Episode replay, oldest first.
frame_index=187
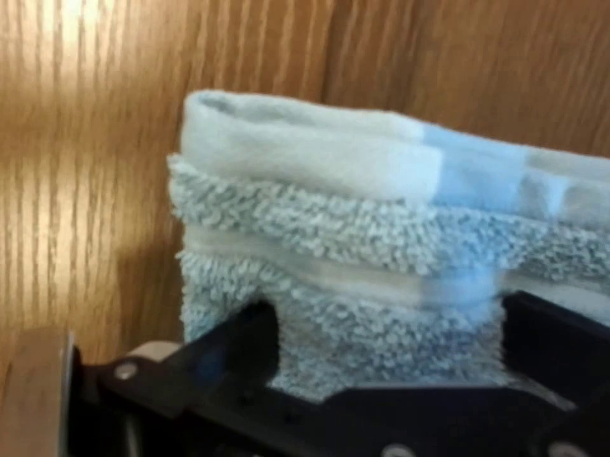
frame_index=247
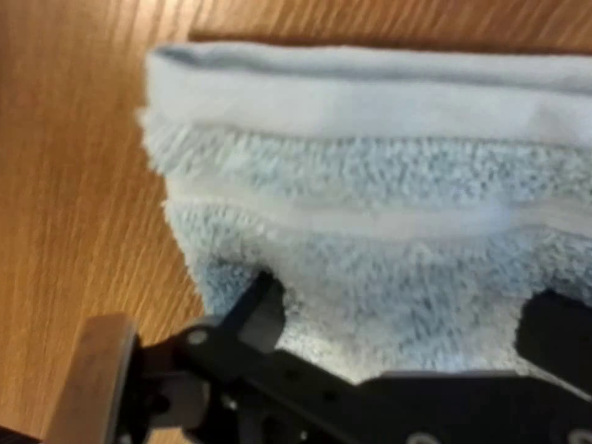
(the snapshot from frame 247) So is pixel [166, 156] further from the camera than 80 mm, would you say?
yep
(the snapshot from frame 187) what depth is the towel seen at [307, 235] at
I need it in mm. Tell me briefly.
Estimated at 120 mm.
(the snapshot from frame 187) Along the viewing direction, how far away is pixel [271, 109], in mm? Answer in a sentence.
I'd say 118 mm.
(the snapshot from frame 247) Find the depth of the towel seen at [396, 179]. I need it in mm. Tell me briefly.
About 118 mm.
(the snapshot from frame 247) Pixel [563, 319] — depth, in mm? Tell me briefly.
114 mm, roughly.
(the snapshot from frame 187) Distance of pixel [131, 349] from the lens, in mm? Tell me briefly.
Roughly 139 mm from the viewpoint.
